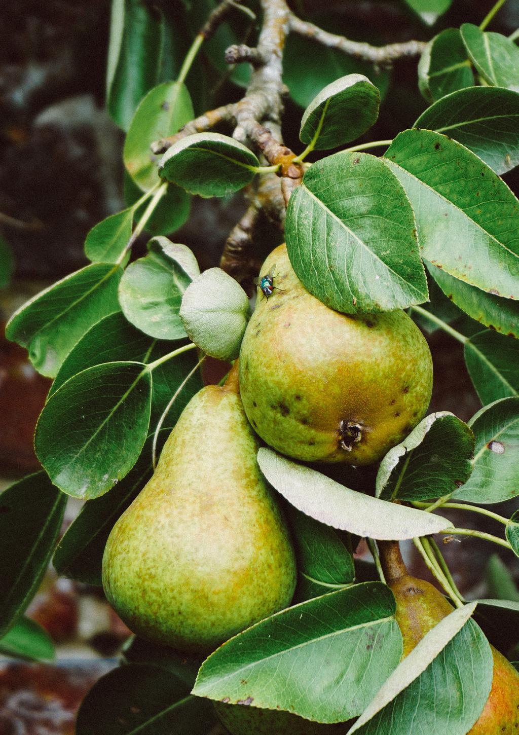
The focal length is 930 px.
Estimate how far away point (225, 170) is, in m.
0.353
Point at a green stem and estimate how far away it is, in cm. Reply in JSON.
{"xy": [168, 409], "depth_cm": 37.3}
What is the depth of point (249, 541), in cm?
32.2
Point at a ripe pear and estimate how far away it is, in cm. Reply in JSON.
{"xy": [202, 535], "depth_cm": 31.8}
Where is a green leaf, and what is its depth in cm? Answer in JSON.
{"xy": [303, 653], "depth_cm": 30.9}
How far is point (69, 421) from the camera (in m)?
0.353
